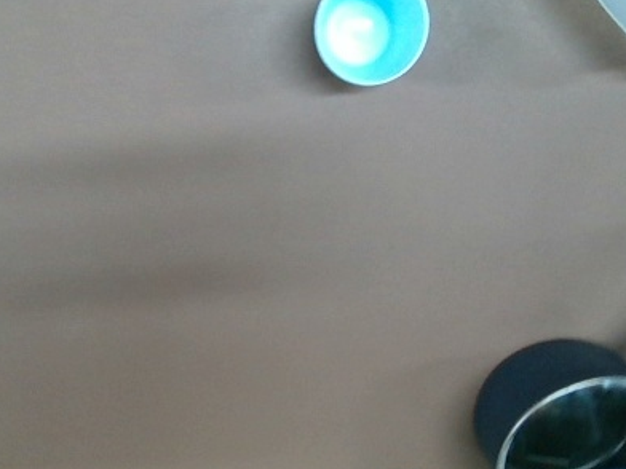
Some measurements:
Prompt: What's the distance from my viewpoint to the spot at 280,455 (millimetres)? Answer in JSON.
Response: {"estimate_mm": 608}

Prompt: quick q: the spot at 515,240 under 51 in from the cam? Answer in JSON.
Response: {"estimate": true}

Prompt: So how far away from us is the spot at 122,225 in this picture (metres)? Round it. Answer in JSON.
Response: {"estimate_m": 0.54}

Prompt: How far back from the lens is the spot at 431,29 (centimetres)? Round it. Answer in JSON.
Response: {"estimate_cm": 51}

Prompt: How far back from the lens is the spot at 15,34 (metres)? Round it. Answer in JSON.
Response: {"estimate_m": 0.49}

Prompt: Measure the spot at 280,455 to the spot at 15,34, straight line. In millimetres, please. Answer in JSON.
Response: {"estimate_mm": 456}

